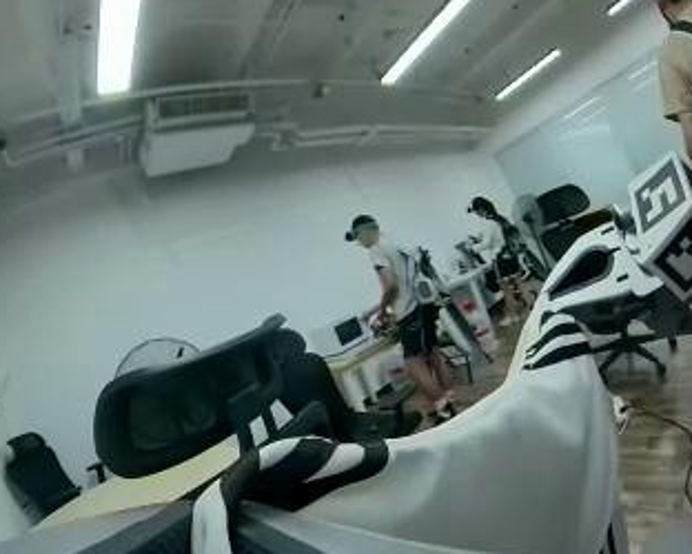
depth reading for the spot at pixel [453, 85]: 5.91 m
the spot at pixel [455, 411] depth (from camera): 2.71 m
real distance the spot at pixel [398, 180] to the spot at pixel [207, 67]: 3.27 m
farther from viewpoint the spot at pixel [27, 211] vs the spot at pixel [398, 180]: The spot at pixel [398, 180]
the spot at pixel [16, 402] depth (from camera): 1.55 m
